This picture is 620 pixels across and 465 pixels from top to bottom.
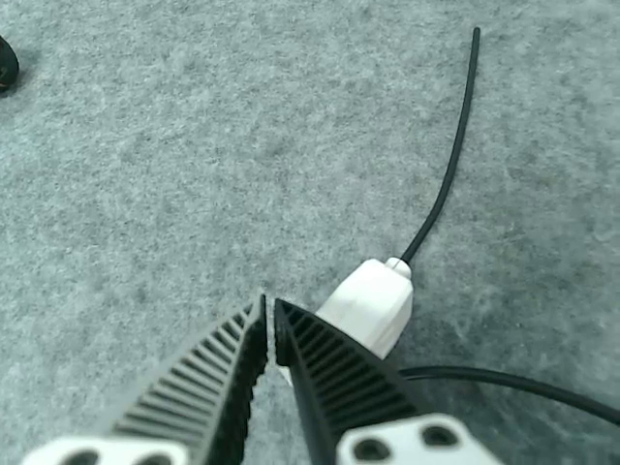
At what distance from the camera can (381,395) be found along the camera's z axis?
0.092m

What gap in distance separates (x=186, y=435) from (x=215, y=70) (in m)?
0.218

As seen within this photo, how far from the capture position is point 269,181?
230mm

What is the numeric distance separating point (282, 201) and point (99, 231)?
0.096 metres

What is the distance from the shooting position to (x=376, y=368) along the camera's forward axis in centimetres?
9.9

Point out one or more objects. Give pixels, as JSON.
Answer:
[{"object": "plug", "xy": [373, 303]}]

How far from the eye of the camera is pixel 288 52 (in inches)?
9.96

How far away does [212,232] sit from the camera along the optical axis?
0.224 meters

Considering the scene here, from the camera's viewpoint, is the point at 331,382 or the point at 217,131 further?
the point at 217,131

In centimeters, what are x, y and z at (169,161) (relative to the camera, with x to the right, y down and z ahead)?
(-7.2, -3.8, 23.8)

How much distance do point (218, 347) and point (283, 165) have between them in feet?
0.465

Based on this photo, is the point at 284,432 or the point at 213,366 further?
the point at 284,432

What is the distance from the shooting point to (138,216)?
0.753ft

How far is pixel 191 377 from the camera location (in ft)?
0.318

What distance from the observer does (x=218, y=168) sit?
235 millimetres

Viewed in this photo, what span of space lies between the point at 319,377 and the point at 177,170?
0.549 feet

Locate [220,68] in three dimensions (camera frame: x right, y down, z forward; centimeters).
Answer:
(-4.7, -9.4, 25.4)
